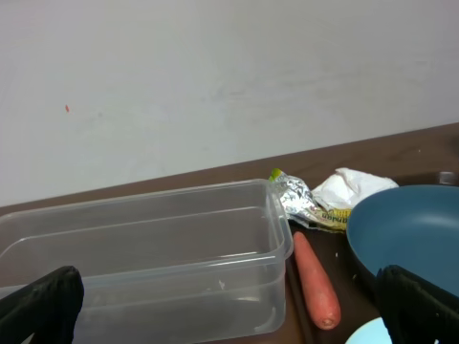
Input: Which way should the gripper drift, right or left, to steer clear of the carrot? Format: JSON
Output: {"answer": "left"}
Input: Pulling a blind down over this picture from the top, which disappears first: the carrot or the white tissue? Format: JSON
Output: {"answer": "the white tissue"}
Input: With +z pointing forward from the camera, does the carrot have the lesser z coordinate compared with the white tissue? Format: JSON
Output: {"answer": "yes"}
